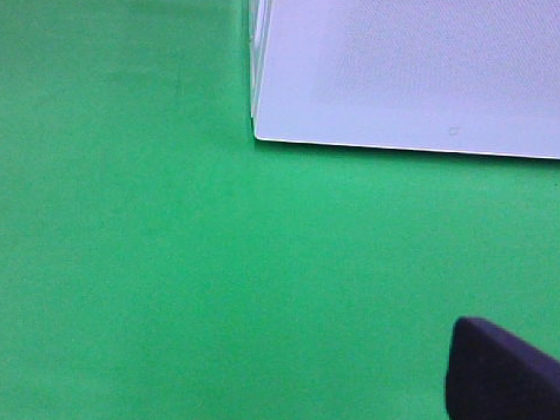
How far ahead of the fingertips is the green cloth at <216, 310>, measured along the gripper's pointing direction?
Still 0.27 m.
